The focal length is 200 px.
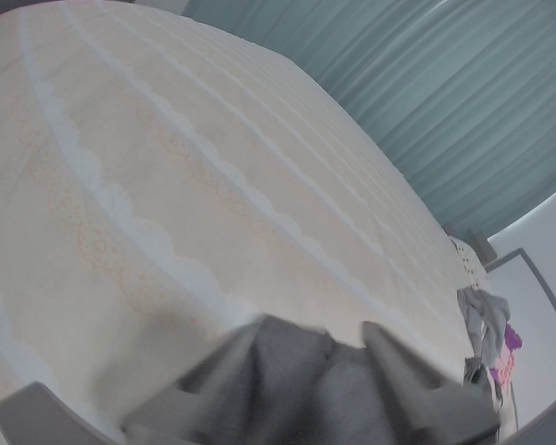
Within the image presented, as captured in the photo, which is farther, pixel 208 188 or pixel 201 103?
pixel 201 103

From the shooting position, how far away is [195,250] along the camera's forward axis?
9.9 centimetres

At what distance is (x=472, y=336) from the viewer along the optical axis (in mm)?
287

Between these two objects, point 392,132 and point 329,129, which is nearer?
point 329,129

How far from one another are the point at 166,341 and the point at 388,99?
1.496 meters

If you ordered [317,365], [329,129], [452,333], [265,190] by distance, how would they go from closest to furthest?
1. [317,365]
2. [265,190]
3. [452,333]
4. [329,129]

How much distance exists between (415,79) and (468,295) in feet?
4.205

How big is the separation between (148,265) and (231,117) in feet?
0.529

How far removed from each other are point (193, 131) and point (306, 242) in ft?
0.405

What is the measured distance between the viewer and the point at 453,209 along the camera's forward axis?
120.5 cm

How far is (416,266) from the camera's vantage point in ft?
0.917

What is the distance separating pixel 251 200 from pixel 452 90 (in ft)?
5.017

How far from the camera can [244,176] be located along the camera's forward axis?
0.150 metres

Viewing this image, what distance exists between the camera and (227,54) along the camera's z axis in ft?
1.021

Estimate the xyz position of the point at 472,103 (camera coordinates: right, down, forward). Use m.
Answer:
(1.211, -0.800, 0.778)

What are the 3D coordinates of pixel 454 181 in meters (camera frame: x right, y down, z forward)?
(1.285, -0.320, 1.097)

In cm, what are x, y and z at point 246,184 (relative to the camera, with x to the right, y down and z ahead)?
(-2.4, -2.8, 14.7)

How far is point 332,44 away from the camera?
0.989m

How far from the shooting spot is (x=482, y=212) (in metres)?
1.087

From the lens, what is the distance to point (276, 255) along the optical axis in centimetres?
12.7

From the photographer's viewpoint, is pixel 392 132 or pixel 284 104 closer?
pixel 284 104

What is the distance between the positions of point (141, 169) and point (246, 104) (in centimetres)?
16.8

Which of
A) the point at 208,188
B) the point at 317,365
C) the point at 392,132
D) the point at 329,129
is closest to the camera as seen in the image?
the point at 317,365
